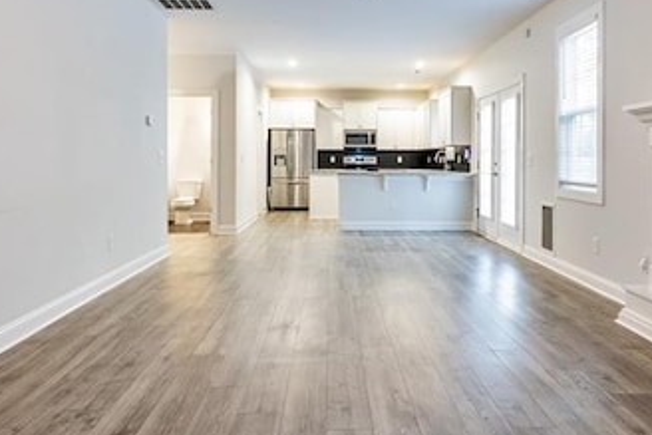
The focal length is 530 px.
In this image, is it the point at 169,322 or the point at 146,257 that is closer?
the point at 169,322

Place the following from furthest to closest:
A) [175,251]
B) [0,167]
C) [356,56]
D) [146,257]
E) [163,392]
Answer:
1. [356,56]
2. [175,251]
3. [146,257]
4. [0,167]
5. [163,392]

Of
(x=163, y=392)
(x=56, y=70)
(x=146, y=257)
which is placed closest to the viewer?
(x=163, y=392)

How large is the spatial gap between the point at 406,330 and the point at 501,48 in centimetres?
470

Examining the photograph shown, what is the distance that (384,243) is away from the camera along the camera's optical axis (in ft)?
22.9

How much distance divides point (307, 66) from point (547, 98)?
447 cm

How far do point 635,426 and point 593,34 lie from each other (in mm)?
3414

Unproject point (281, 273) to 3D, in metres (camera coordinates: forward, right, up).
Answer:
(5.18, -0.41, -0.52)

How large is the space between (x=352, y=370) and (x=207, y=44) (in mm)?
5512

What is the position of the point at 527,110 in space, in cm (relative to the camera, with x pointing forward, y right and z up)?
(581, 231, 123)

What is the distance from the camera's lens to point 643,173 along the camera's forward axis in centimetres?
360

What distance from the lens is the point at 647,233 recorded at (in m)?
3.59

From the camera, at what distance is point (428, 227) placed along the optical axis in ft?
27.0

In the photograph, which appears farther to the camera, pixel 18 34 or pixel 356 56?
pixel 356 56

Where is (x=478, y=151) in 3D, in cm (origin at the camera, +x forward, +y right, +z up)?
(802, 238, 104)

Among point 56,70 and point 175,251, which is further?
point 175,251

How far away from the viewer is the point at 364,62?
27.0 ft

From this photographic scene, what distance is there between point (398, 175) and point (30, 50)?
18.6ft

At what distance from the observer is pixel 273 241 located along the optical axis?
23.8 feet

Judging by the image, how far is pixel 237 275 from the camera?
16.7 feet

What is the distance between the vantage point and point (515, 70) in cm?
613

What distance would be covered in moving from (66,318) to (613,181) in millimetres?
4110

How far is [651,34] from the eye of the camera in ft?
11.3
